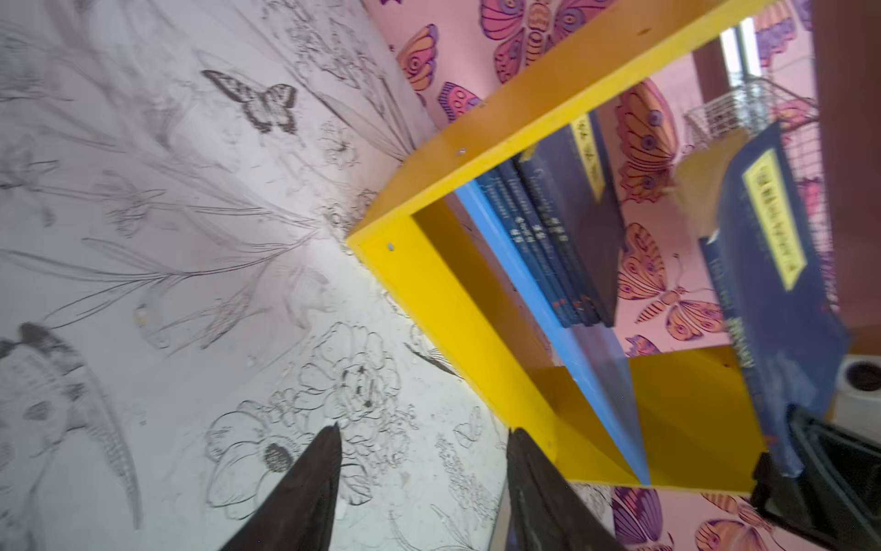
Q: If the labelled book at 564,165 were pushed straight toward the yellow label at 763,178, which way would it move from the camera's view, left or right?
(A) left (B) right
A: (B)
Q: A horizontal scan of the image sees the yellow label at 763,178 before the labelled book at 564,165. At which edge, right or left, does the scan finish?
(A) left (B) right
A: (A)
